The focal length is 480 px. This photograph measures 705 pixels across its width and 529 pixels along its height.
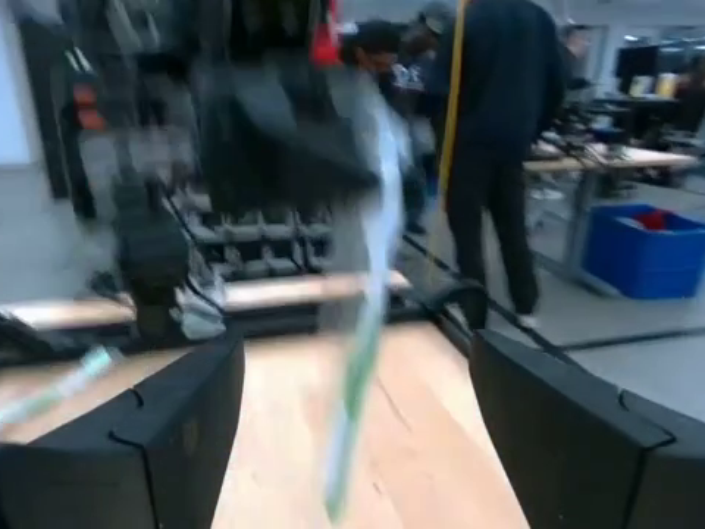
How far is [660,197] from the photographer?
3.815 metres

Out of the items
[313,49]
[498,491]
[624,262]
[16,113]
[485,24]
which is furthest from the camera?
[16,113]

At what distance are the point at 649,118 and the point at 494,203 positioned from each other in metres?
3.045

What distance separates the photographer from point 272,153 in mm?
170

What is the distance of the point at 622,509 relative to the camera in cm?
6.4

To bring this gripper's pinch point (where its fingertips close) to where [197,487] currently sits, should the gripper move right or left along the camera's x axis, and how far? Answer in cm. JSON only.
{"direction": "left", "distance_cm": 2.5}

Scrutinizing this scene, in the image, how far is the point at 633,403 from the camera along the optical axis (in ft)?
0.238

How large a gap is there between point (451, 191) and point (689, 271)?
153.5 centimetres

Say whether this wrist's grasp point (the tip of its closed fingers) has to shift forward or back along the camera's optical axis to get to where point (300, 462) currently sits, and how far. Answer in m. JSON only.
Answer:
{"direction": "forward", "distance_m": 0.303}

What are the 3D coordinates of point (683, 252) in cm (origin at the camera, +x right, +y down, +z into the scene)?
(174.9, -6.6, 266.4)

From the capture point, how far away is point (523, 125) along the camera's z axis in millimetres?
1998

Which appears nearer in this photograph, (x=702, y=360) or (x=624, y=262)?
(x=702, y=360)

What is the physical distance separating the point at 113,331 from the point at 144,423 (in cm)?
59.4

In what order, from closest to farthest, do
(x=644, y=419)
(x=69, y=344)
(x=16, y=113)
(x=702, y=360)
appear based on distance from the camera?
(x=644, y=419)
(x=69, y=344)
(x=702, y=360)
(x=16, y=113)

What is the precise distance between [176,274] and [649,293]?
285.4 centimetres

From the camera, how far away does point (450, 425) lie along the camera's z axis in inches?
18.34

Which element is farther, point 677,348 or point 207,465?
point 677,348

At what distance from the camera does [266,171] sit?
175 millimetres

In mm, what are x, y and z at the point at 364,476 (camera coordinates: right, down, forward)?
(10, 179, 400)

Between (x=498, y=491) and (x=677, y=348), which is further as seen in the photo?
(x=677, y=348)

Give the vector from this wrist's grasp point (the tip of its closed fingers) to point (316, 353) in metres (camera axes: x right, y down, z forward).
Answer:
(-0.046, 0.090, 0.470)

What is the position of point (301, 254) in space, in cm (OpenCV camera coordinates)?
(-25.1, -4.6, 229.0)

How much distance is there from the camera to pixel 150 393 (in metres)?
0.070

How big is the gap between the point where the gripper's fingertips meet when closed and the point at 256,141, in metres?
0.097

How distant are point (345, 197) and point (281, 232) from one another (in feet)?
6.880

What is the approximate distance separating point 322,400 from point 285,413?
43 mm

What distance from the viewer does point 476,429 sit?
461mm
